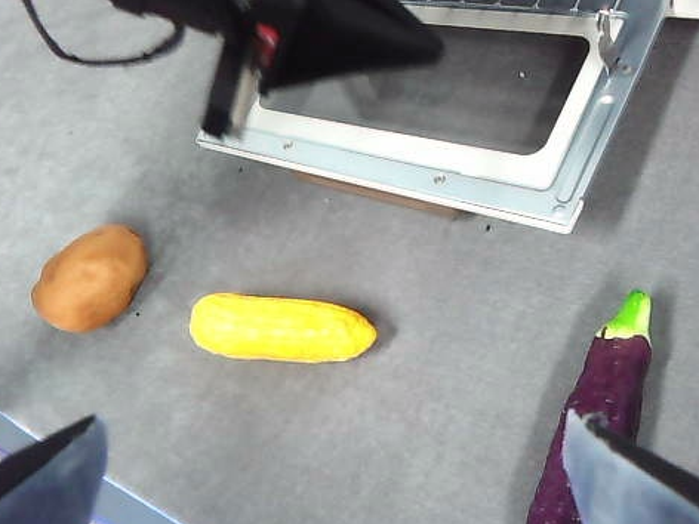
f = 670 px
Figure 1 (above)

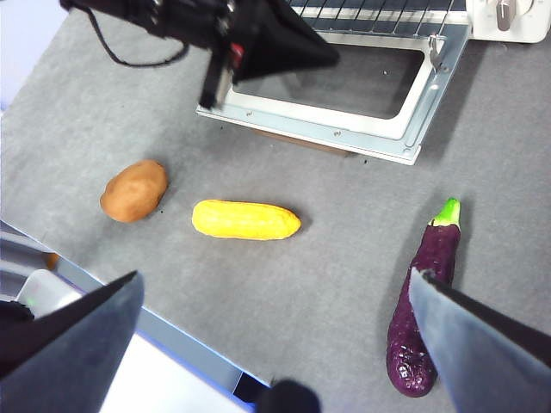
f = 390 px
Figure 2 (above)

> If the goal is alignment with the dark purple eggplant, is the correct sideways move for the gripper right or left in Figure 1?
Right
